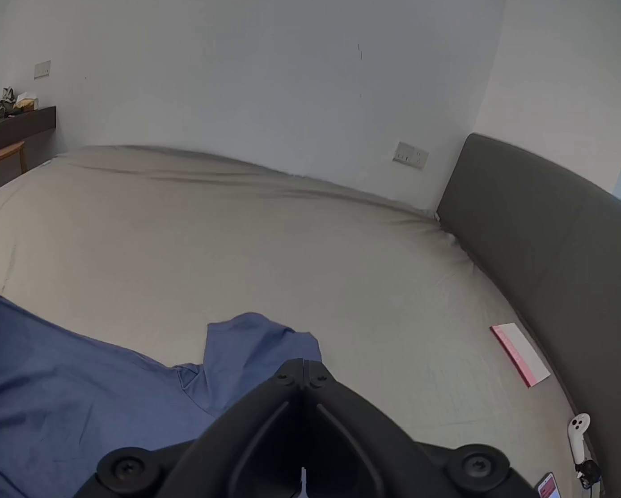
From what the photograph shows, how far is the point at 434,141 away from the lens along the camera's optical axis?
43.91 inches

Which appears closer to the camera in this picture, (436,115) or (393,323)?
(393,323)

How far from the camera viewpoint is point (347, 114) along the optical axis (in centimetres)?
104.8

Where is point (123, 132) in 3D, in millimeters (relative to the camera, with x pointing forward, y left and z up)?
(981, 946, 605)

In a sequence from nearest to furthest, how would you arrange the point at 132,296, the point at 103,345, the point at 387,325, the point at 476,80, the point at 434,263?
1. the point at 103,345
2. the point at 132,296
3. the point at 387,325
4. the point at 434,263
5. the point at 476,80

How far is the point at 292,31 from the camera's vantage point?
2.718 feet

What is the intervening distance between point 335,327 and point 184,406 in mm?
287

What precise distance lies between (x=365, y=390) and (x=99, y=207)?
783mm

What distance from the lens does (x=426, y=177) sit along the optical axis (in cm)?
122.0

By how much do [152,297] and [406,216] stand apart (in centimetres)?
106.5

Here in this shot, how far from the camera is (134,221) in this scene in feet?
1.790

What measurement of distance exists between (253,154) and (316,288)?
33.14 inches

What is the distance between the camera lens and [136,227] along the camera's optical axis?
0.528m

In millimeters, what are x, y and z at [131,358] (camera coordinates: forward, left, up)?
(278, 252, -154)

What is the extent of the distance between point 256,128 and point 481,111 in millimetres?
1140

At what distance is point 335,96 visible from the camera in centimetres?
100.2

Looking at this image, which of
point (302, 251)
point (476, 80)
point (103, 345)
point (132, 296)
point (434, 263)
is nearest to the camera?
point (103, 345)

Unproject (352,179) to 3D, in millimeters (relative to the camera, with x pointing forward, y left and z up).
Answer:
(1217, -206, 343)

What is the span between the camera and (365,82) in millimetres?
969

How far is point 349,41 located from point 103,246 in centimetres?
116.9

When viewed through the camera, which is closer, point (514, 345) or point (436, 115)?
point (514, 345)

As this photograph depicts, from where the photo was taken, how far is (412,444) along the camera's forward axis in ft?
0.174

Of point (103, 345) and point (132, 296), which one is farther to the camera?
point (132, 296)
